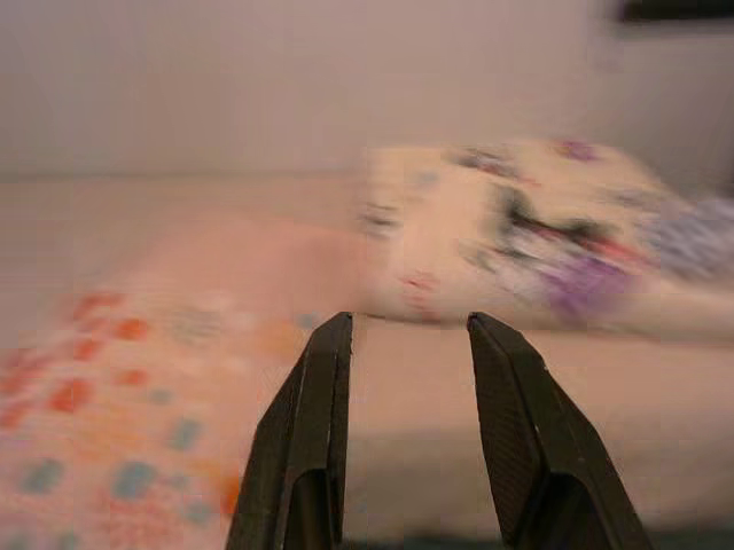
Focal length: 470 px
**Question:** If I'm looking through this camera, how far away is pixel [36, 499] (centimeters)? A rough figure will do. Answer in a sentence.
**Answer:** Measured from the camera, pixel [36, 499] is 37 centimeters away.

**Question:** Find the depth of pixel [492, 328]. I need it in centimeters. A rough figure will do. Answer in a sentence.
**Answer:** In camera coordinates, pixel [492, 328] has a depth of 10 centimeters.

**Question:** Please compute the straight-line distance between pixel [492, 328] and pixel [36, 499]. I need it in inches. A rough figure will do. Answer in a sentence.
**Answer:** The vector from pixel [492, 328] to pixel [36, 499] has a length of 17 inches.

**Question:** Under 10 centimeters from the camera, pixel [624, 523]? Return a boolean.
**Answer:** true

